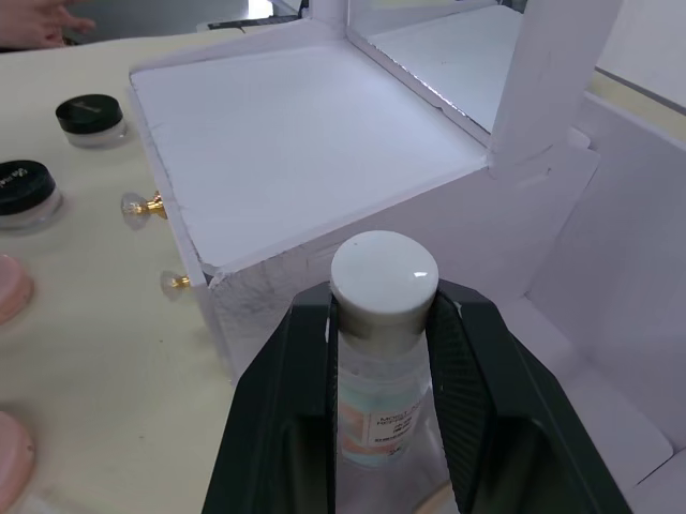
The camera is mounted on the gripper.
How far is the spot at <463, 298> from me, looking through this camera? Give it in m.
Approximately 0.09 meters.
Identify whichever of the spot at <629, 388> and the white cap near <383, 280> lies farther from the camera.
The spot at <629, 388> is more distant.
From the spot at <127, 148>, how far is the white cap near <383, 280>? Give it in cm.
About 37 centimeters, straight-line.
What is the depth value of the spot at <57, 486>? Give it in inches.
Depth: 8 inches.
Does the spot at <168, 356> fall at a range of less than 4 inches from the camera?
No
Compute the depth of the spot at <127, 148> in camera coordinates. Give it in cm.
It's 38 centimeters away.
